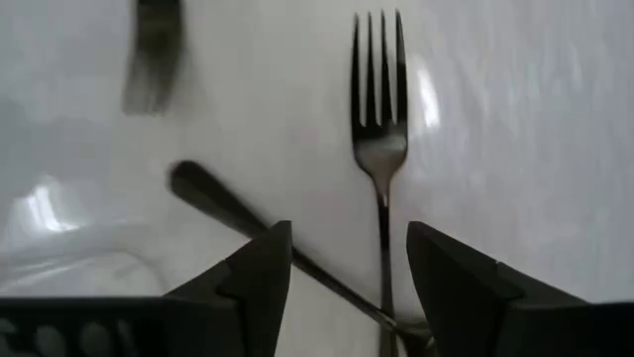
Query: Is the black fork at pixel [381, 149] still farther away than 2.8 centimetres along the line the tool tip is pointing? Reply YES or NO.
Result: YES.
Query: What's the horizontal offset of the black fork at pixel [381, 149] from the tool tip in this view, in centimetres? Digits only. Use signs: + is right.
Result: 1.7
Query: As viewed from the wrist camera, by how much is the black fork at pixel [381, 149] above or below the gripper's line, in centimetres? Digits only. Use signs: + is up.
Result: 1.7
